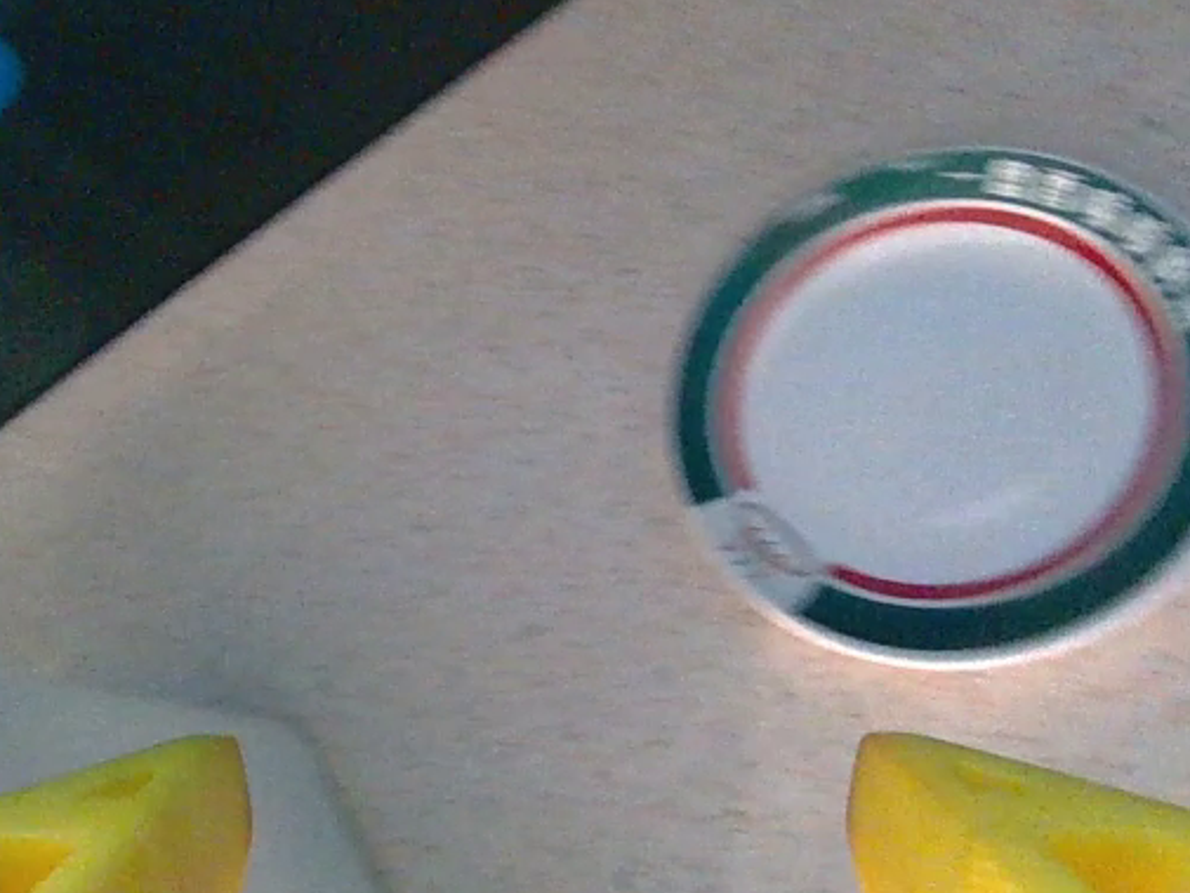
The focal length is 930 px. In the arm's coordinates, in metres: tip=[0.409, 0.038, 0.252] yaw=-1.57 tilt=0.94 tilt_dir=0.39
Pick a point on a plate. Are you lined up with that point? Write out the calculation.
Plate: at (967, 418)
Spot straight below the gripper: (901, 799)
Gap right in the image ≈ 0.040 m
Gap up in the image ≈ 0.120 m
Image right, in the arm's axes = (cos(yaw), sin(yaw)) = (cos(-1.57), sin(-1.57)) = (0.001, -1.000)
Image up, in the arm's axes = (-sin(yaw), cos(yaw)) = (1.000, 0.001)
Move = gap right × image right + gap up × image up = 0.040 × (0.001, -1.000) + 0.120 × (1.000, 0.001) = (0.120, -0.040) m
New position = tip + move = (0.409, 0.038) + (0.120, -0.040) = (0.529, -0.002) m
Length of the move = √(0.120² + (-0.040)²) = 0.126 m
Lined up (within 0.02 m)? 0.126 ≥ 0.02, so no
